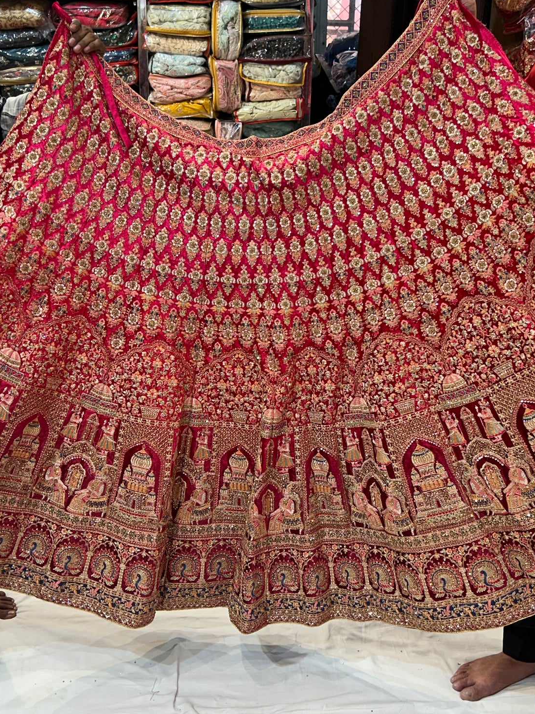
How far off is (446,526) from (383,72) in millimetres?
1084

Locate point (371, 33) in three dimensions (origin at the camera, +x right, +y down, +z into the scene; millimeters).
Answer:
(471, -1473, 3162)

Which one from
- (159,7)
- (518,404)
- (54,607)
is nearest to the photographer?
(518,404)

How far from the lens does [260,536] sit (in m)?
1.65

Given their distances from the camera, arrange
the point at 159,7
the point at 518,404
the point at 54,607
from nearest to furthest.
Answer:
the point at 518,404 < the point at 54,607 < the point at 159,7

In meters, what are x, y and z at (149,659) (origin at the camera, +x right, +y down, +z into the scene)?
(-0.31, 0.79, 1.81)

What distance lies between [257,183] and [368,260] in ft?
1.10

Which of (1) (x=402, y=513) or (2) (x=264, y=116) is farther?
(2) (x=264, y=116)

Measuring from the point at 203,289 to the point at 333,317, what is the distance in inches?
12.5

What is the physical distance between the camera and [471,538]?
154cm

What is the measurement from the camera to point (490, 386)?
4.99 ft

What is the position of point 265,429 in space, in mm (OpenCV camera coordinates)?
(-5, 170, 1632)

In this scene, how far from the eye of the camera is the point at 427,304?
1.58m

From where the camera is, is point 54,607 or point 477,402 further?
point 54,607

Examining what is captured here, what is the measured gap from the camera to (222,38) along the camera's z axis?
316 centimetres

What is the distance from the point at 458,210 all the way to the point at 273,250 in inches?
17.2

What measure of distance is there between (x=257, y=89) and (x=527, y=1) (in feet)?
3.93

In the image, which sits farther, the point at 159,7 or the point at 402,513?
the point at 159,7

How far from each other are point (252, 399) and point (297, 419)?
118 millimetres

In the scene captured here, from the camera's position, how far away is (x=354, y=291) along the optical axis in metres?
1.63

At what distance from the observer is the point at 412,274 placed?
1592mm

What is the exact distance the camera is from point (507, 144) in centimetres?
153

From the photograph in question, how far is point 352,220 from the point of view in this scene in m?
1.65
